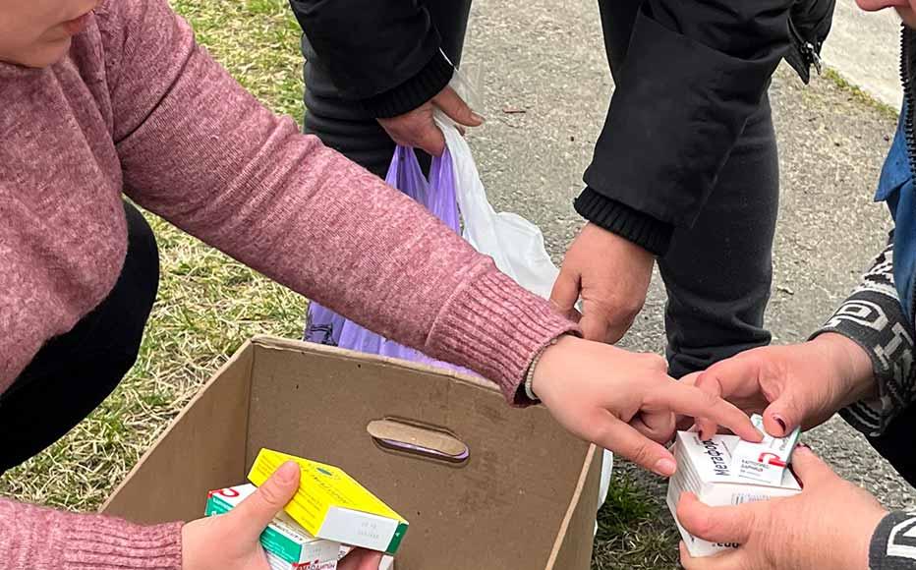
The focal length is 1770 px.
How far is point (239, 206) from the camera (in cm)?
146.4
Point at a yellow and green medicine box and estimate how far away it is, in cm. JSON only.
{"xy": [334, 504], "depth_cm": 129.2}
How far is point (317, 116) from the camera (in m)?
1.790
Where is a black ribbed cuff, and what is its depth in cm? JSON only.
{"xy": [625, 221], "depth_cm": 149.7}
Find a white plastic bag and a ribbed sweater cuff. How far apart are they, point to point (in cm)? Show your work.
White plastic bag: pixel (503, 241), depth ~ 179.0 cm
Ribbed sweater cuff: pixel (496, 331), depth ~ 140.9 cm
Difference across the image ~ 8.3 cm
Depth difference = 179.0 - 140.9 = 38.1 cm
Total distance = sqrt(difference across the image**2 + depth difference**2) = sqrt(8.3**2 + 38.1**2) = 39.0 cm
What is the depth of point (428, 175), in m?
1.816
